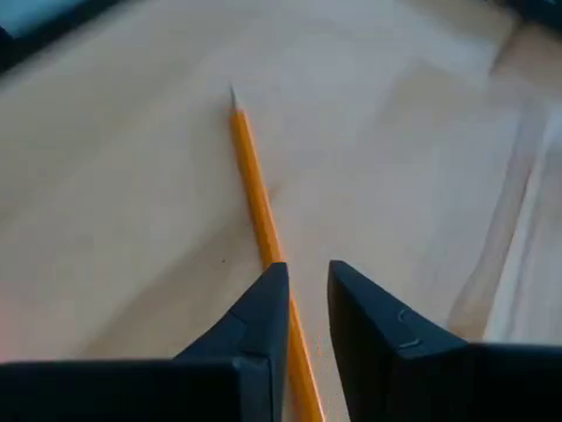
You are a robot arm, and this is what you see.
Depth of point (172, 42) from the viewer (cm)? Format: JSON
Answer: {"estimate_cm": 19.2}
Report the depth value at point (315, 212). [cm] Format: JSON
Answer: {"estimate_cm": 16.3}
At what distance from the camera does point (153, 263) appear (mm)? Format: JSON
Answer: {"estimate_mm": 138}
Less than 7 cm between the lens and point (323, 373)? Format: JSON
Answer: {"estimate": false}
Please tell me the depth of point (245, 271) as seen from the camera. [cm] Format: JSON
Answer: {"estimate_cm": 14.4}
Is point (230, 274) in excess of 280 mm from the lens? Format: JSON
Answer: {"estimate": false}
